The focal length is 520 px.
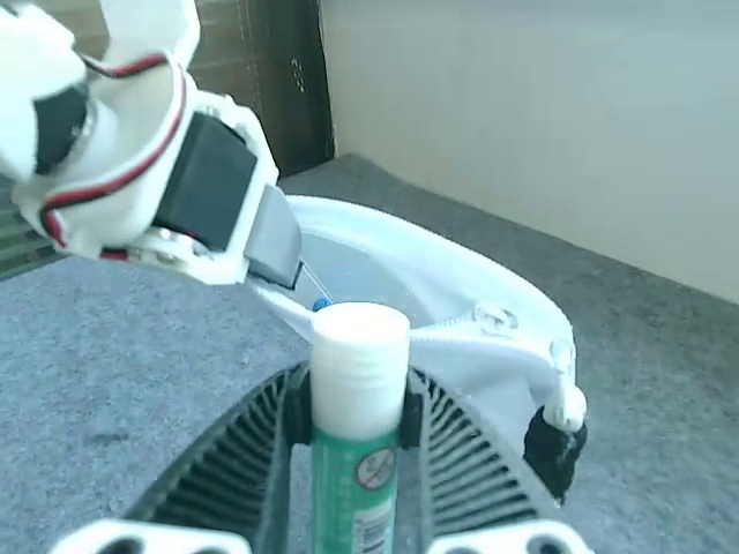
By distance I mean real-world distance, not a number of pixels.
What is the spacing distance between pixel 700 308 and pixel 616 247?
0.100 m

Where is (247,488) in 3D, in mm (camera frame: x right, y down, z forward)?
(-23, 35, 87)

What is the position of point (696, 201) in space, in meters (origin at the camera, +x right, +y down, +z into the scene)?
(0.258, -0.062, 0.429)

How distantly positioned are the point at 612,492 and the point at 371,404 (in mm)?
251

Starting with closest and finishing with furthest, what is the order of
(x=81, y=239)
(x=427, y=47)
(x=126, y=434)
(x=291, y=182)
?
(x=81, y=239) < (x=126, y=434) < (x=427, y=47) < (x=291, y=182)

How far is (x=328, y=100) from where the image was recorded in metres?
0.752

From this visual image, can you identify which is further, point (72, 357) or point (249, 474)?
point (72, 357)

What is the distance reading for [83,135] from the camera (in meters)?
0.128

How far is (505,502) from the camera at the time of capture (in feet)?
0.274

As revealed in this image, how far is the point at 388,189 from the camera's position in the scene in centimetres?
66.6

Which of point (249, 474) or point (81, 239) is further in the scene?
point (81, 239)

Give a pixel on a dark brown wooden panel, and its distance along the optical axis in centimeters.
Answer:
[282, 80], 70.1 centimeters

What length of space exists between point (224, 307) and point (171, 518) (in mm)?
410

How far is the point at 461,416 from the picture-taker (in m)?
0.104

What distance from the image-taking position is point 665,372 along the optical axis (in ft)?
1.220

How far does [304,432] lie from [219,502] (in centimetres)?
3.2

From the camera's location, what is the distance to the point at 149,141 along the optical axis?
127 mm

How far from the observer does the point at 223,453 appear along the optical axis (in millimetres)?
92
